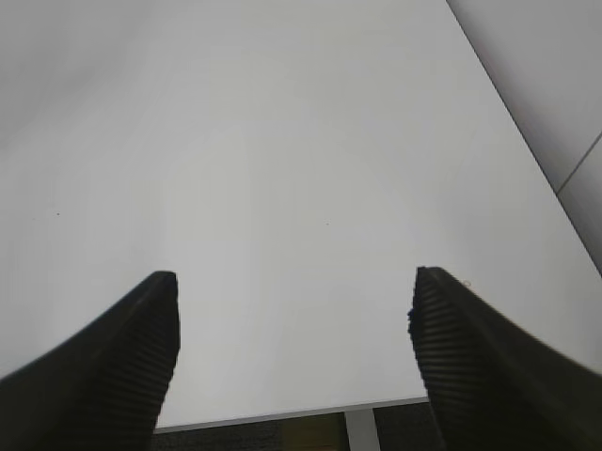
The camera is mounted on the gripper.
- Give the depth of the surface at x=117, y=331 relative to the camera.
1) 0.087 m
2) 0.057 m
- 1
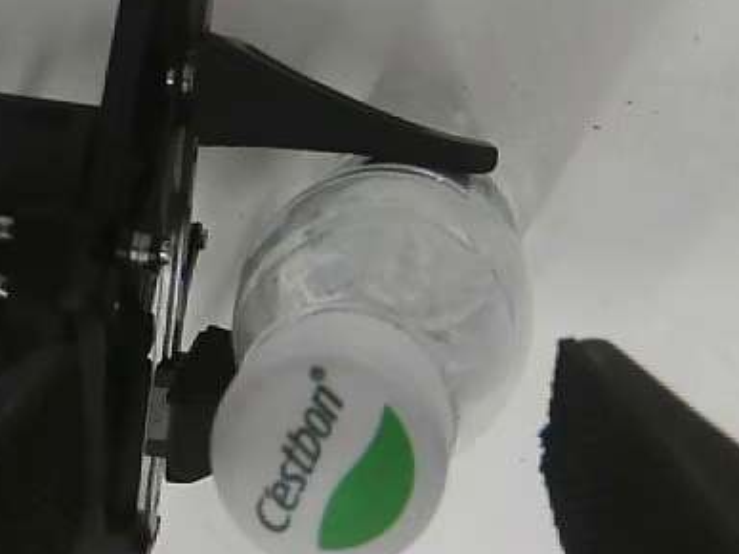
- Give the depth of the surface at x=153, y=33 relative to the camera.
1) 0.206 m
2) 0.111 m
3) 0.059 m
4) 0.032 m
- 1
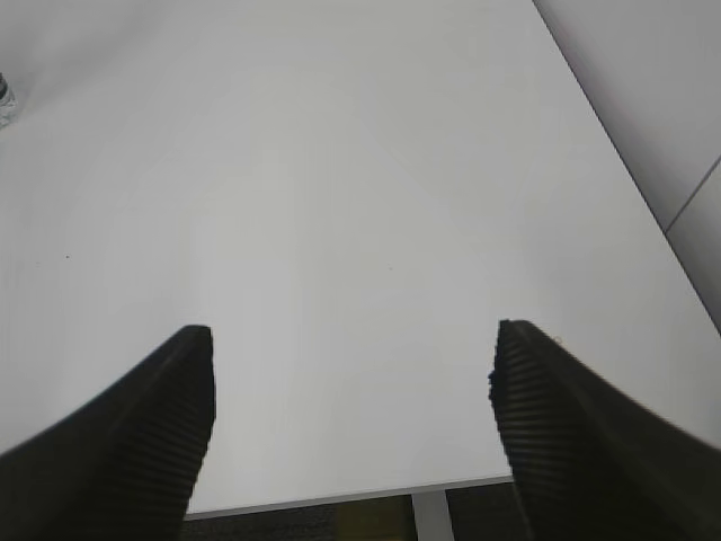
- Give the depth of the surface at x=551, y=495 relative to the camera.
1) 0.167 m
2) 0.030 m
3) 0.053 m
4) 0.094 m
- 4
